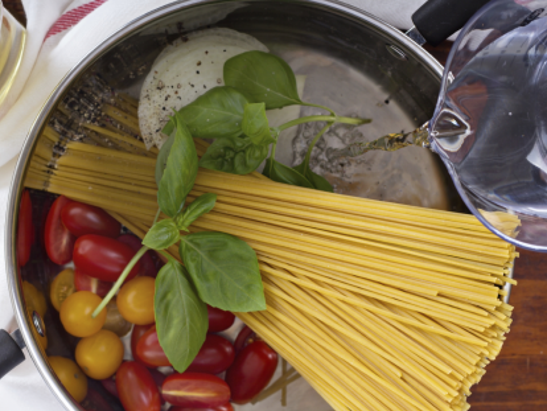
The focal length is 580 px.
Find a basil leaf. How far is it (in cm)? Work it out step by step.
Location: (179, 316)
Edges: (172, 261), (185, 369)
Size in pixels = sqrt((185 - 172)^2 + (369 - 261)^2) = 109 px
Actual size: about 5.3 cm
Distance = focal length * actual size / size in pixels = 580 * 5.3 / 109 = 28.2 cm
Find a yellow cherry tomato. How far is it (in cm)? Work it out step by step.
Location: (99, 354)
Edges: (82, 369), (118, 338)
Size in pixels = sqrt((118 - 82)^2 + (369 - 338)^2) = 48 px
Actual size: about 2.6 cm
Distance = focal length * actual size / size in pixels = 580 * 2.6 / 48 = 31.4 cm
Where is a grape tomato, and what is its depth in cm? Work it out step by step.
Location: (24, 230)
Edges: (23, 266), (27, 190)
Size in pixels = sqrt((27 - 23)^2 + (266 - 190)^2) = 76 px
Actual size: about 3.9 cm
Distance = focal length * actual size / size in pixels = 580 * 3.9 / 76 = 29.8 cm
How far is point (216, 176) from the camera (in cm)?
29.0
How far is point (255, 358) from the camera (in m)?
0.328
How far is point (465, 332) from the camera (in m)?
0.267
